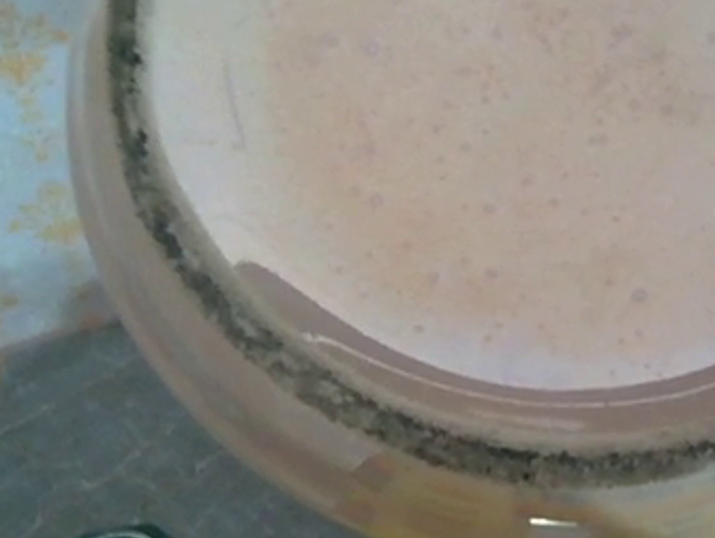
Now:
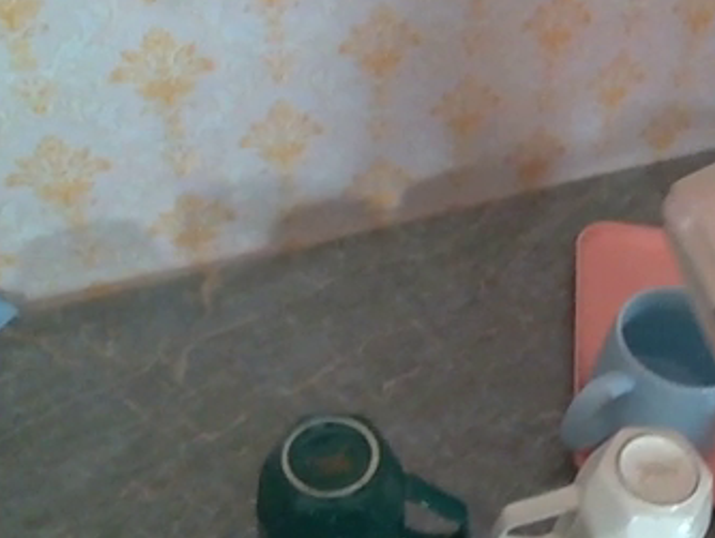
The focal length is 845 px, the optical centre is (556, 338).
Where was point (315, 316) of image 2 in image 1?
[118, 398]
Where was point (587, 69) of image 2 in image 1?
hidden
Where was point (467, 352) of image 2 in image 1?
hidden
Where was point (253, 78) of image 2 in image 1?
[13, 160]
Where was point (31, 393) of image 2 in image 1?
out of view
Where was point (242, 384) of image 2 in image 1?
[38, 484]
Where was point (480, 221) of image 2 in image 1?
hidden
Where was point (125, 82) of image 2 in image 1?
out of view
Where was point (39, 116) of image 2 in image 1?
out of view
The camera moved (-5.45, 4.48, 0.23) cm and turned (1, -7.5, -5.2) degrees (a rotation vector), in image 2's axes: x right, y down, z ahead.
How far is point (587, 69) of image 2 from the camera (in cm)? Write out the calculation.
In image 1: hidden, so can't triangulate
Depth by eye: about 69.6 cm
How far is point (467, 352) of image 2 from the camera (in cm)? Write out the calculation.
In image 1: hidden, so can't triangulate
Depth by eye: about 62.2 cm
